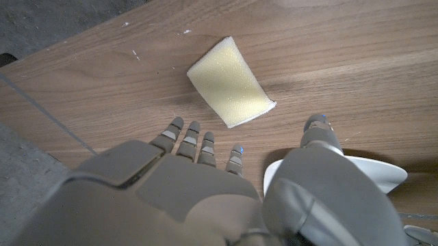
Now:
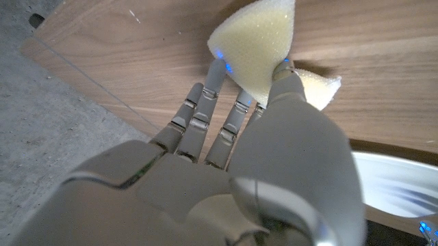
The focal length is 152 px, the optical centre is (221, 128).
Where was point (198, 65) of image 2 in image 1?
[185, 94]
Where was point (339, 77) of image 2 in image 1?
[284, 96]
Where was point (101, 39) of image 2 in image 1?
[91, 74]
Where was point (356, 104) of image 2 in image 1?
[299, 116]
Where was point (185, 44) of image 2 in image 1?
[176, 77]
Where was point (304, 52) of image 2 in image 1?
[262, 80]
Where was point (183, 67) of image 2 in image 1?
[170, 96]
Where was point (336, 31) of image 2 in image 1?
[278, 66]
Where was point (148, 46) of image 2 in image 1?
[140, 79]
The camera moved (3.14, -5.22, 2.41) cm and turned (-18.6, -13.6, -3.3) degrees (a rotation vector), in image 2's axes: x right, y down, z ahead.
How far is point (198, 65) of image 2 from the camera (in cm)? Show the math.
Same point in image 1: (185, 94)
Lens distortion: small, but non-square pixels can throw off triangulation
Estimated depth ≈ 19.2 cm
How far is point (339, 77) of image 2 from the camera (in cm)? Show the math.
Same point in image 1: (284, 96)
Lens distortion: small
Without the rotation = (284, 96) rotated by (18.6, 13.6, 3.3) degrees = (350, 34)
Parallax in y = 34 - 77 = -43 px
Pixels from centre = 34 - 128 = -94 px
Depth = (focal length * move down - pixels from centre * move ahead) / parallax = (152 * (-5.22) - (-94) * 2.41) / (-43) = (-793.44 - (-226.54)) / (-43) = -566.9 / (-43) = 13.2 cm
